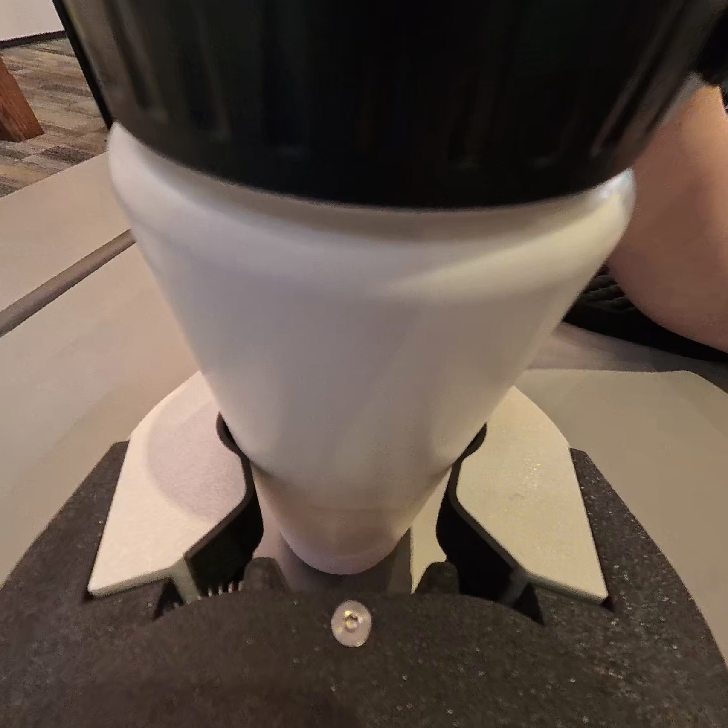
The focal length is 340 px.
<question>Who is nearer to the camera, the spot at pixel x=332, y=442 or the spot at pixel x=303, y=510?</question>
<answer>The spot at pixel x=332, y=442.</answer>
<question>How far away does the spot at pixel x=28, y=424 sit from the point where this was shot, in cm?</question>
<answer>20.6 centimeters.</answer>
<question>If you measured from the camera, how much farther would the spot at pixel x=16, y=434 be than the spot at pixel x=551, y=539, in cm?</question>
<answer>13.7 centimeters.</answer>
<question>What's the distance between the spot at pixel x=28, y=424 and the spot at pixel x=303, y=510, in cm?</question>
<answer>22.3 centimeters.</answer>
<question>Please tell me the depth of the spot at pixel x=332, y=581 as seen from the camera. Measure in cm.</question>
<answer>16.7 centimeters.</answer>
<question>Guess how far the spot at pixel x=703, y=561 is from the lens. Measure in cm.</question>
<answer>19.4 centimeters.</answer>
